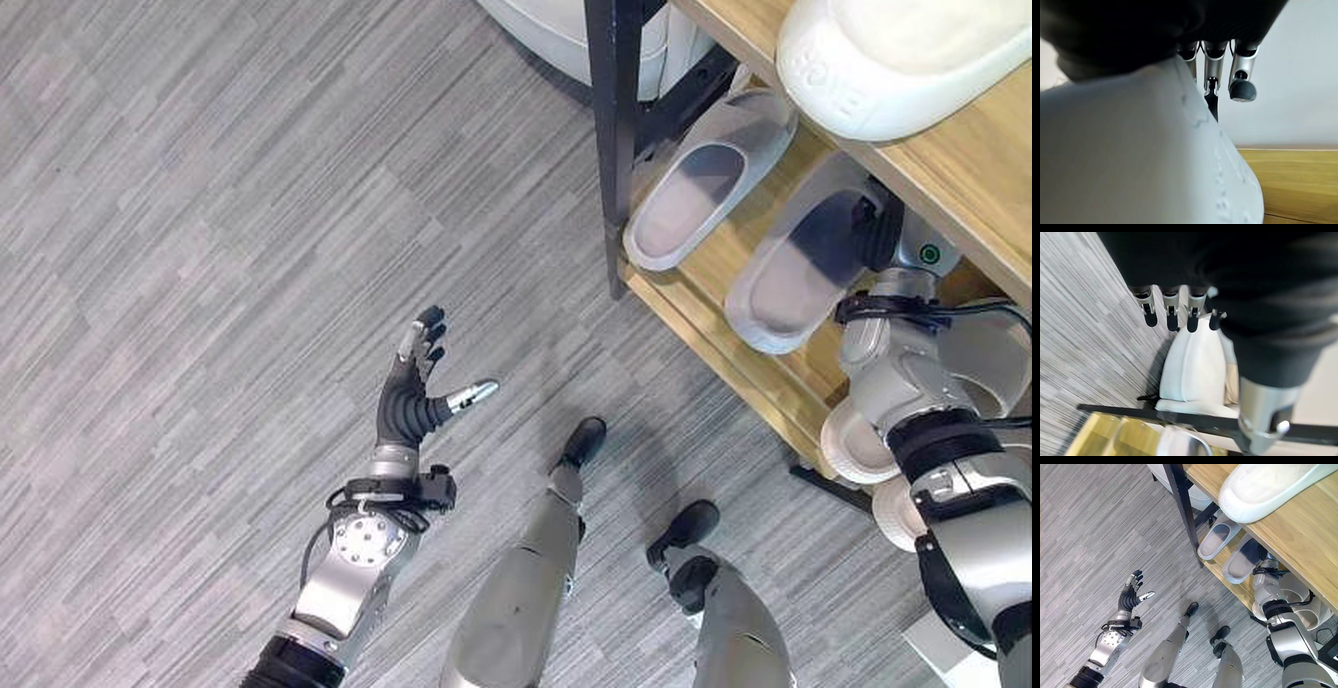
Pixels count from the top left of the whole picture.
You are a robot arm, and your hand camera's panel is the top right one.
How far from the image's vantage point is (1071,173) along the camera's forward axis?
1.94 inches

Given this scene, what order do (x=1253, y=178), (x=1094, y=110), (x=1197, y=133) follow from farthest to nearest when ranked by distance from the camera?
(x=1253, y=178)
(x=1197, y=133)
(x=1094, y=110)

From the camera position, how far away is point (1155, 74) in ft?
0.236

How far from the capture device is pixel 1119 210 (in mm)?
48

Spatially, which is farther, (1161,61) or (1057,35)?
(1161,61)

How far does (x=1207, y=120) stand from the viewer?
83mm

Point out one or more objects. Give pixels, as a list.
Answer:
- wooden shelf board (1291, 182)

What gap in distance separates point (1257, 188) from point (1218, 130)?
0.085 metres

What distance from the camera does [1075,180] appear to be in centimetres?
4.8

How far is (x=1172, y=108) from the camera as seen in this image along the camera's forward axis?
2.47 inches

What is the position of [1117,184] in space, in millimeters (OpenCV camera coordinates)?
(-23, 23, 52)

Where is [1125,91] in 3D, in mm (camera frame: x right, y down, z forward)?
(-24, -12, 63)

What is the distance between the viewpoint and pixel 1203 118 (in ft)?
0.260

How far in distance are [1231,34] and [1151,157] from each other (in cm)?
6.1

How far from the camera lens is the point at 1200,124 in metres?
0.077

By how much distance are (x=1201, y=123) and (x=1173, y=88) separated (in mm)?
24

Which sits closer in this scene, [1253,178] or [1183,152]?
[1183,152]

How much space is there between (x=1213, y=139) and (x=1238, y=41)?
5.4 cm
